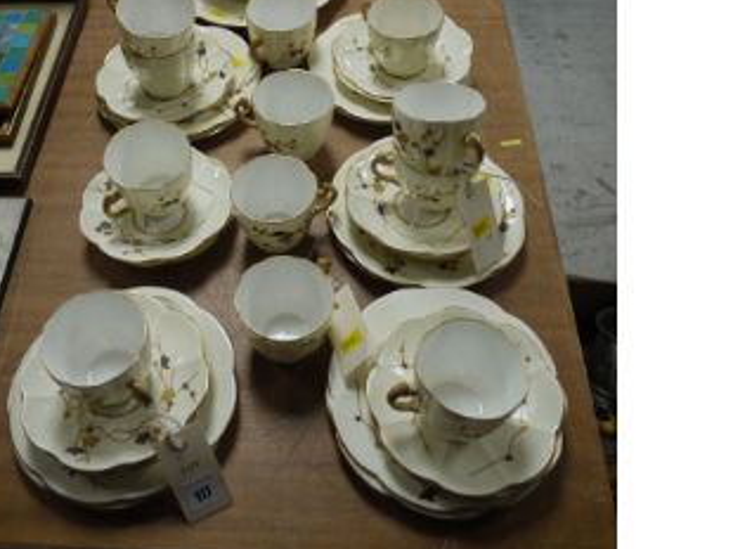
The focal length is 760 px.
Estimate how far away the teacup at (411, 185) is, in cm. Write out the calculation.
Edges: (370, 164), (459, 207)
Physical span ~ 13.1 cm
Apparent span = sqrt((459 - 370)**2 + (207 - 164)**2) = 99 px
Distance from the camera = focal length * physical span / apparent span = 760 * 13.1 / 99 = 100.6 cm
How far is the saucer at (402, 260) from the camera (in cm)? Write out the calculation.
Edges: (327, 215), (525, 215)
Physical span ~ 26.4 cm
Apparent span = 525 - 327 = 198 px
Distance from the camera = focal length * physical span / apparent span = 760 * 26.4 / 198 = 101.3 cm
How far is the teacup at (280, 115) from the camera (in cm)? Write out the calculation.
Edges: (237, 111), (334, 111)
Physical span ~ 14.7 cm
Apparent span = 334 - 237 = 97 px
Distance from the camera = focal length * physical span / apparent span = 760 * 14.7 / 97 = 115.2 cm
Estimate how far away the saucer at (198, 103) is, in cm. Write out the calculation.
Edges: (94, 79), (259, 79)
Physical span ~ 26.7 cm
Apparent span = 259 - 94 = 165 px
Distance from the camera = focal length * physical span / apparent span = 760 * 26.7 / 165 = 123.0 cm
